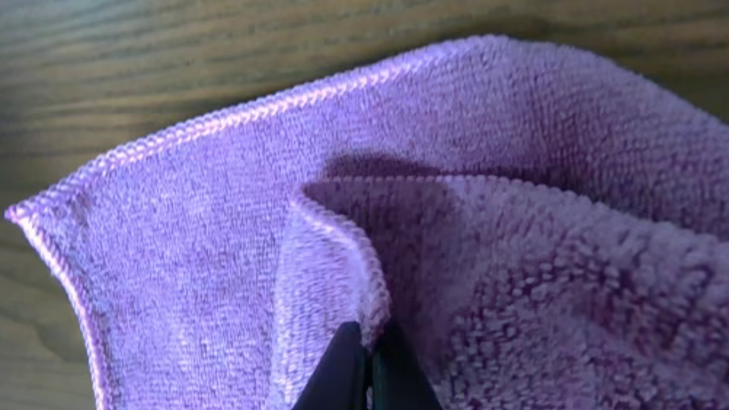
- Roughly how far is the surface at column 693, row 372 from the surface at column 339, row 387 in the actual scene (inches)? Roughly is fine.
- The straight-line distance between the surface at column 693, row 372 and the surface at column 339, row 387 is 3 inches.
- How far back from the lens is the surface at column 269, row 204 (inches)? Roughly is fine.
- The surface at column 269, row 204 is at a depth of 5 inches.
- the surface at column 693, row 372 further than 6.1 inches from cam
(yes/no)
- no
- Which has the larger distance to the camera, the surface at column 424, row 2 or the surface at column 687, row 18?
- Of the surface at column 424, row 2 and the surface at column 687, row 18, the camera is farther from the surface at column 424, row 2.
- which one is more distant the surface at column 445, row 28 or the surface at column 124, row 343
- Looking at the surface at column 445, row 28 and the surface at column 124, row 343, the one further back is the surface at column 124, row 343.
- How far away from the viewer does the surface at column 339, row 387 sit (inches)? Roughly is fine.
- Measured from the camera, the surface at column 339, row 387 is 3 inches away.
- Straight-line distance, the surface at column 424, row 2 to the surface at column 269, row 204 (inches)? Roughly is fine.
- The actual distance between the surface at column 424, row 2 and the surface at column 269, row 204 is close to 3 inches.
